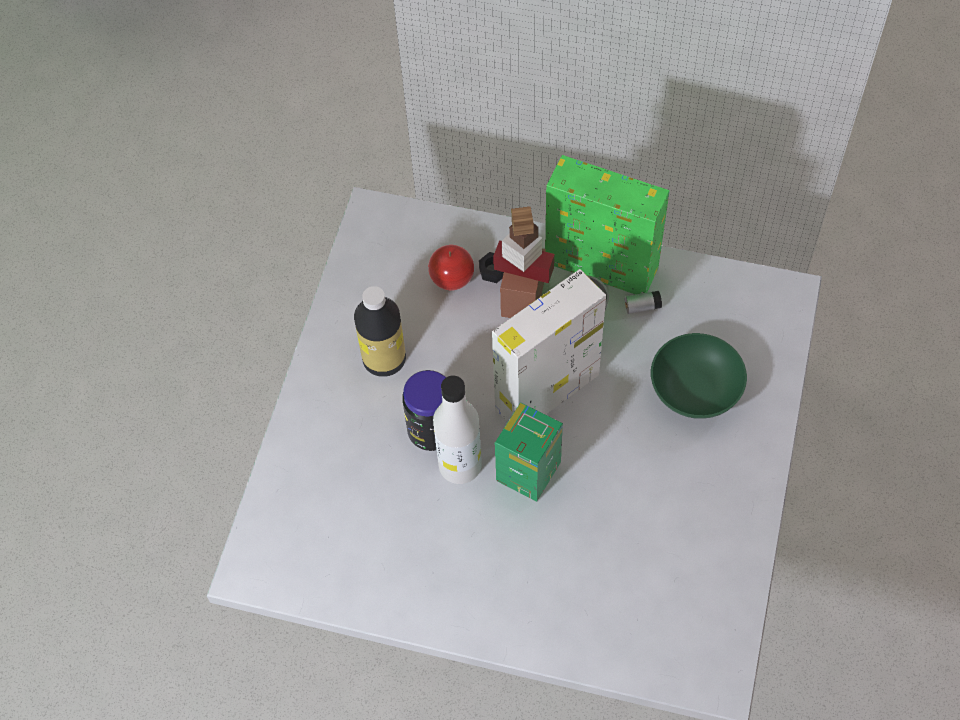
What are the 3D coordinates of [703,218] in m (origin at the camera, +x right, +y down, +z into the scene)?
(0.401, -0.254, 2.622)

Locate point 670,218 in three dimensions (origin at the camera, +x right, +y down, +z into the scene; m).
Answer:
(0.345, -0.256, 2.647)

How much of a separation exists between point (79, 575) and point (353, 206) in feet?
3.35

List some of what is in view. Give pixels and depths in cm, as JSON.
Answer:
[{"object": "bowl", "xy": [698, 375], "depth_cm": 209.0}, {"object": "cube", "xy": [520, 253], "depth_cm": 202.0}]

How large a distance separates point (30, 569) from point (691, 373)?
1422 mm

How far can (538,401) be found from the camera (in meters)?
2.02

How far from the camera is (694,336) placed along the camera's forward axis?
208.4 cm

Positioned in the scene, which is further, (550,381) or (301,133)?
(301,133)

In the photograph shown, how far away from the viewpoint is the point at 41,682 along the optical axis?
2698 millimetres

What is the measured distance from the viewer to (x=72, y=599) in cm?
277.6

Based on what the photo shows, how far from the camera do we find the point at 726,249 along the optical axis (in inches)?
105.77

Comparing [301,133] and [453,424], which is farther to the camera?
[301,133]

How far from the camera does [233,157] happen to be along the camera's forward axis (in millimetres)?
3279

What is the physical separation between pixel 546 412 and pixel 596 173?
342mm

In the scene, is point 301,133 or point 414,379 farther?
point 301,133

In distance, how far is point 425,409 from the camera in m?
1.95

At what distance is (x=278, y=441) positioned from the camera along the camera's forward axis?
206.1 centimetres

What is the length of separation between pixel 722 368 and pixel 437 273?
43.4 centimetres
